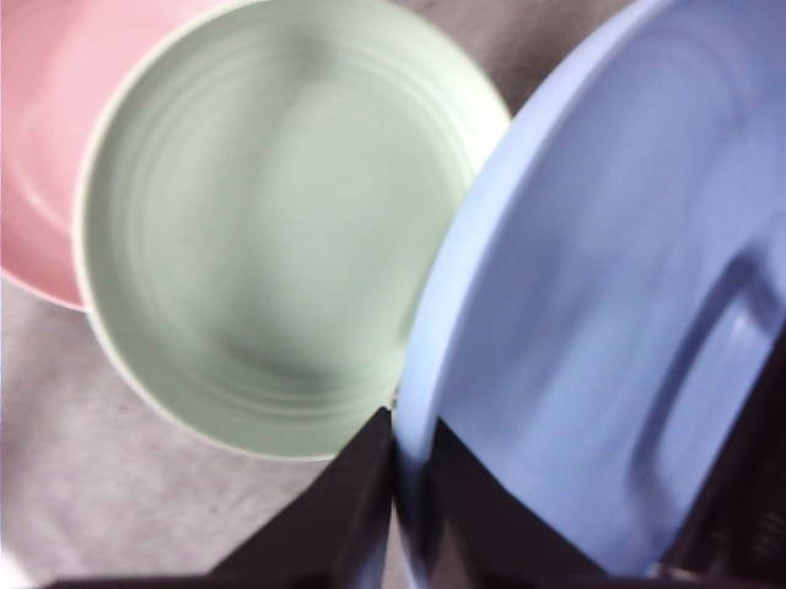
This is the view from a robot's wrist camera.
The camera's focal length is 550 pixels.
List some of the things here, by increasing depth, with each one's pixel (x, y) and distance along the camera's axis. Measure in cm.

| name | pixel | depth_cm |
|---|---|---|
| green bowl | [269, 199] | 24.8 |
| pink bowl | [63, 60] | 31.7 |

